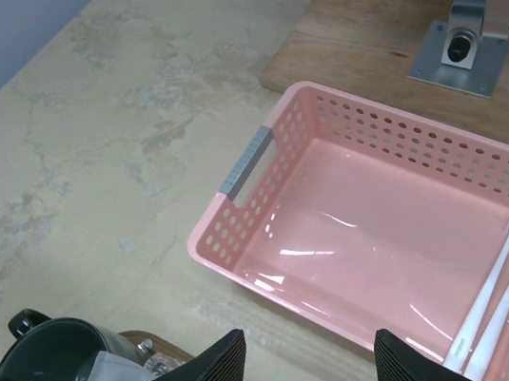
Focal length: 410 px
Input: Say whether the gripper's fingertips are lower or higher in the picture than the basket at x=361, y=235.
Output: lower
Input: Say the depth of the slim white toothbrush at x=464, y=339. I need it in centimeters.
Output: 36.8
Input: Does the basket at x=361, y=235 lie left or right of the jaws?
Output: right
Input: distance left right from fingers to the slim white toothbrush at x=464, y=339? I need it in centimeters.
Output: right by 13.7
